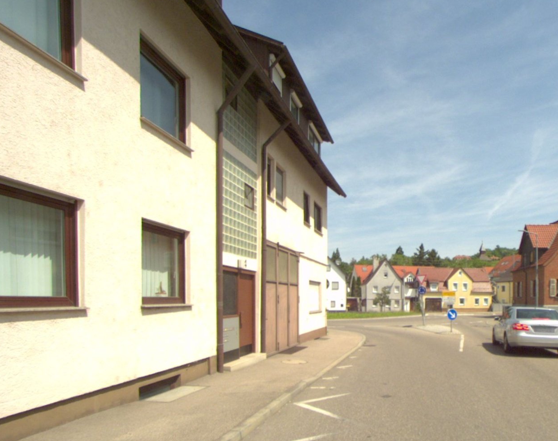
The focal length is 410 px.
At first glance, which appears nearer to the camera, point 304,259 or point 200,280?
point 200,280

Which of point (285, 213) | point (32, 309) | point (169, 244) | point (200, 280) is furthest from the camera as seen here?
point (285, 213)

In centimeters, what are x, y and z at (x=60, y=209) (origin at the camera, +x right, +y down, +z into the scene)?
(-241, -5, 556)

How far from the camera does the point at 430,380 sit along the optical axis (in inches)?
327

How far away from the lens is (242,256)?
1015 centimetres

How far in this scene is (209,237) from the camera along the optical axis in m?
8.64

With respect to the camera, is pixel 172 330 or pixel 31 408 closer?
pixel 31 408

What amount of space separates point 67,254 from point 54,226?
48 cm

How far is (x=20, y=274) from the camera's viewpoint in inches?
212

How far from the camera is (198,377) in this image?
7846 millimetres

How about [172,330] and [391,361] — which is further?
[391,361]

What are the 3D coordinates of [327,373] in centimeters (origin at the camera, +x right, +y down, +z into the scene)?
(113, 358, 919)

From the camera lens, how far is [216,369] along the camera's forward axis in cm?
830

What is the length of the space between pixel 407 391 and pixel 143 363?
468 cm

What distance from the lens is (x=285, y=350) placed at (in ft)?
41.1

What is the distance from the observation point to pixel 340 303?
62363mm

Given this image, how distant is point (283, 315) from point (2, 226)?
27.4 feet

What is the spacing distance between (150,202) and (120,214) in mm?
710

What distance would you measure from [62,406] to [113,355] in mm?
938

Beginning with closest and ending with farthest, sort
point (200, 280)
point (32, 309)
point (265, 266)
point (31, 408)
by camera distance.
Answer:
point (31, 408)
point (32, 309)
point (200, 280)
point (265, 266)

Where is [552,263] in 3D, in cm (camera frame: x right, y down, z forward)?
(2293, 311, 3031)

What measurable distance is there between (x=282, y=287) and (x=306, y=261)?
3076mm

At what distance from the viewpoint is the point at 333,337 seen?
59.7 feet
